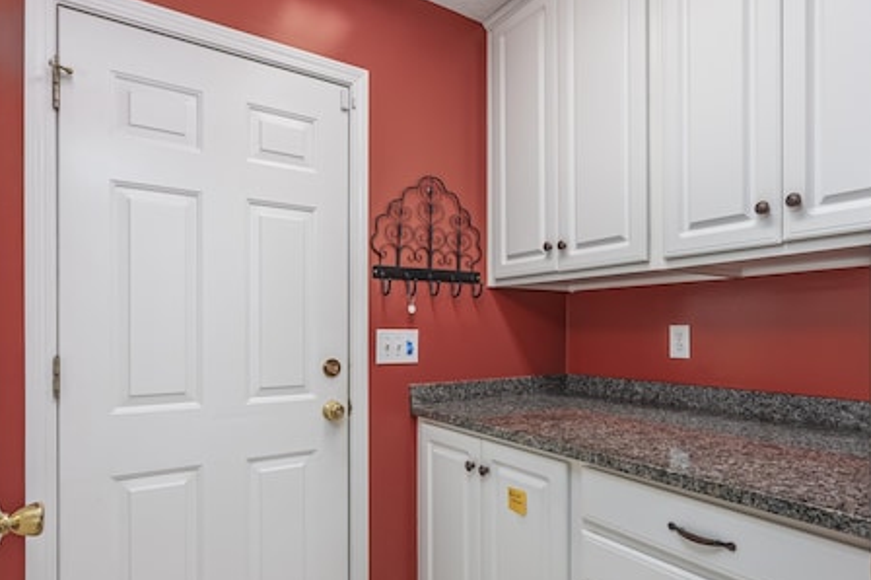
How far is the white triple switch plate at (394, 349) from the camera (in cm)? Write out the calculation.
Edges: (374, 347), (418, 347)
Actual size ≈ 16.1 cm
Size in the image = 418 − 374 = 44 px
Focal length ≈ 540 px
Distance = focal length × actual size / size in the image = 540 × 16.1 / 44 = 197.6 cm
